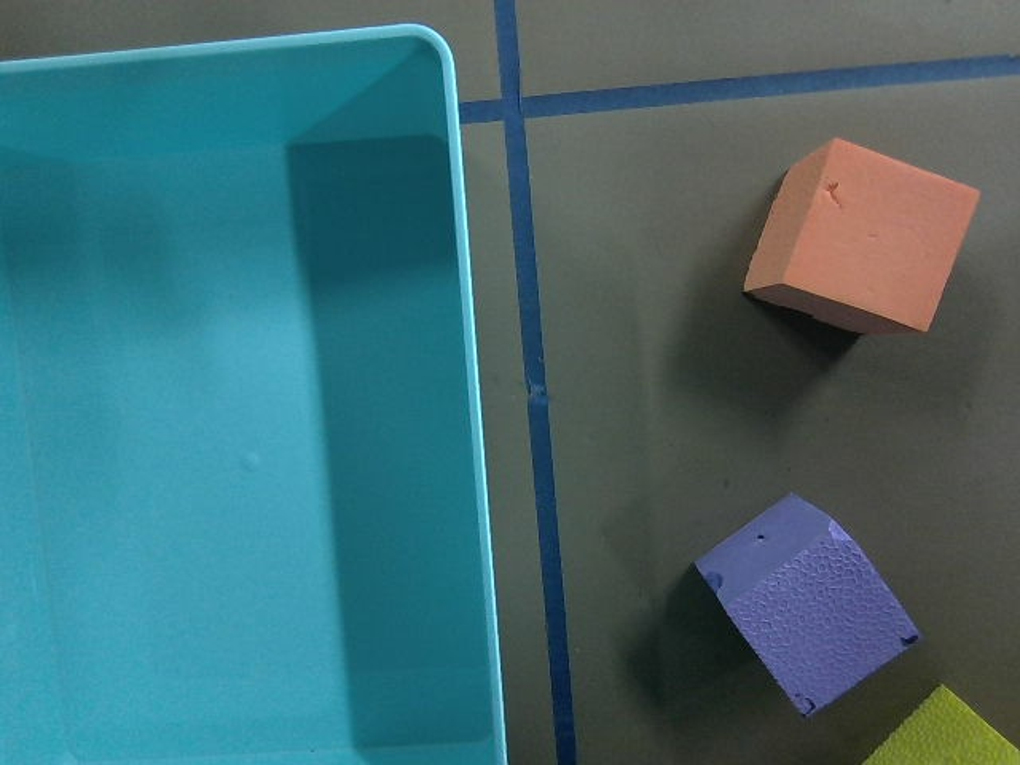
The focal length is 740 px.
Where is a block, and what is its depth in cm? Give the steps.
Position in the image: (863, 238)
Edge pixels: (772, 208), (948, 273)
Span in the image = sqrt((948 - 772)^2 + (273 - 208)^2) = 188 px
Real span: about 7.9 cm
Distance = focal length * real span / span in the image = 740 * 7.9 / 188 = 31.1 cm
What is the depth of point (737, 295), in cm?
35.6
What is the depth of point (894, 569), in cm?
36.6
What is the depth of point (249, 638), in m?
0.372
